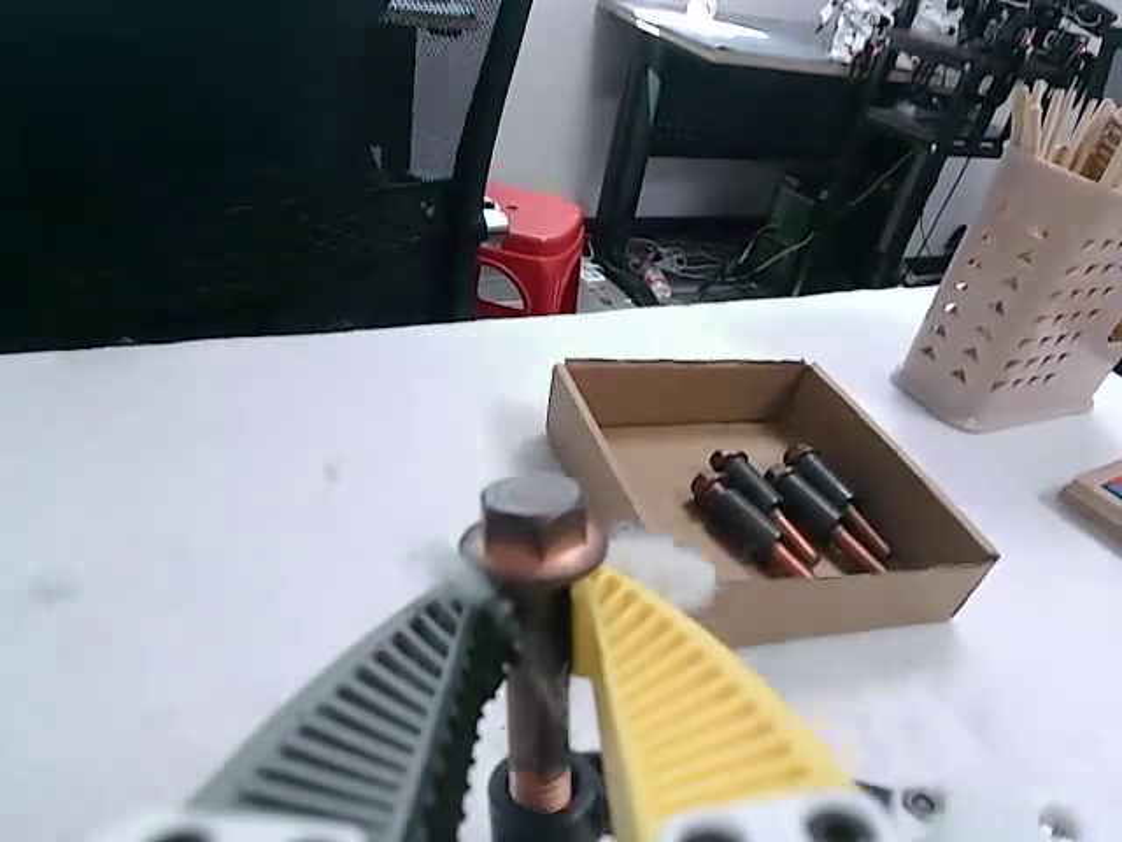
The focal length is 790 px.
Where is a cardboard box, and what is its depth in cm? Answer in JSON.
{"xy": [637, 428], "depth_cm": 43.5}
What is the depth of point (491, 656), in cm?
11.2
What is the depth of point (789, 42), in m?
2.015
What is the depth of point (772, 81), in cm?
211.8
